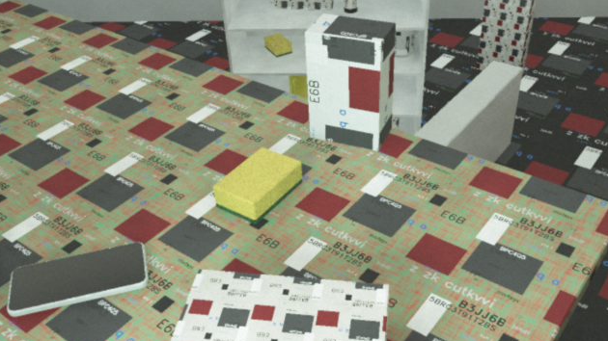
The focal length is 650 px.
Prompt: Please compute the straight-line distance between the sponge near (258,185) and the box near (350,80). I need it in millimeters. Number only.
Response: 187

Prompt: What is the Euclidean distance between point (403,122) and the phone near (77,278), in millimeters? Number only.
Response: 1826

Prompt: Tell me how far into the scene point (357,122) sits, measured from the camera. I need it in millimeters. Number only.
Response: 884

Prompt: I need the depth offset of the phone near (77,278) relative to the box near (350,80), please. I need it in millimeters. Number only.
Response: -133

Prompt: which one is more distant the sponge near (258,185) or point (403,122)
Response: point (403,122)

